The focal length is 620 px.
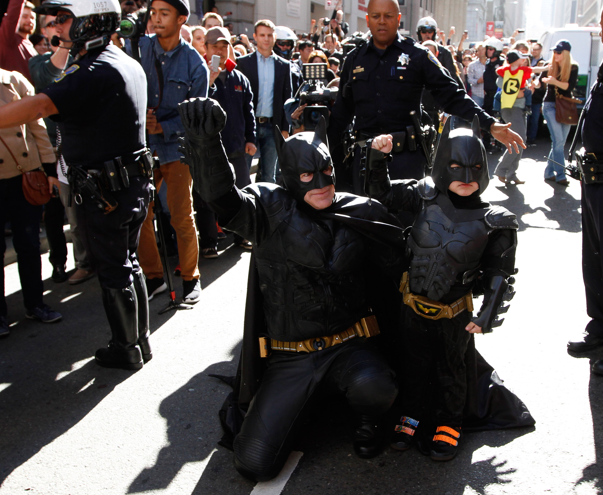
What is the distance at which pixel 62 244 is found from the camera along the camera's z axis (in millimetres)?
5501

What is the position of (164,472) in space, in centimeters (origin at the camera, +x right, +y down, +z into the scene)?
(-64, 105, 289)

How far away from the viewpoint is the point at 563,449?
2980mm

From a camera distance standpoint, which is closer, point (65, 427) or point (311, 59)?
point (65, 427)

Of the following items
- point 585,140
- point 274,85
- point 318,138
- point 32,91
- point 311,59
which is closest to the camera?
point 318,138

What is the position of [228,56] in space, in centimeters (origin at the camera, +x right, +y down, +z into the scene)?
(-71, -186, 605)

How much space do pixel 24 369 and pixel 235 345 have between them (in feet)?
4.46

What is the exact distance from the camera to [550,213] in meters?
7.65

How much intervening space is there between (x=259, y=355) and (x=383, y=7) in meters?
2.53

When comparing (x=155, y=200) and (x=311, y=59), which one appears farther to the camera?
(x=311, y=59)

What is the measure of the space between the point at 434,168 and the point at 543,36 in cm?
1764

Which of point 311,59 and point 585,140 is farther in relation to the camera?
point 311,59

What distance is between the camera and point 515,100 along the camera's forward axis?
9758mm

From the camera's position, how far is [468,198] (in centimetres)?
290

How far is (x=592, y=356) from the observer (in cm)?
398

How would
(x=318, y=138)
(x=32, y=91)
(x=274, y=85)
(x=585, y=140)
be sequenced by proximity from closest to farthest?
(x=318, y=138)
(x=585, y=140)
(x=32, y=91)
(x=274, y=85)

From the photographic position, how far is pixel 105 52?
3521mm

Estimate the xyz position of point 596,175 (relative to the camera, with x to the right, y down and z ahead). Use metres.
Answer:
(1.72, -0.42, 3.66)

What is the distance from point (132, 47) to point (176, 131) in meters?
0.73

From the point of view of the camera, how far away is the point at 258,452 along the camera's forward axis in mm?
2748

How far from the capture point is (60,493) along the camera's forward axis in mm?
2746

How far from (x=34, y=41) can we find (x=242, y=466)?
21.5 ft

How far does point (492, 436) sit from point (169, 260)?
3789 mm
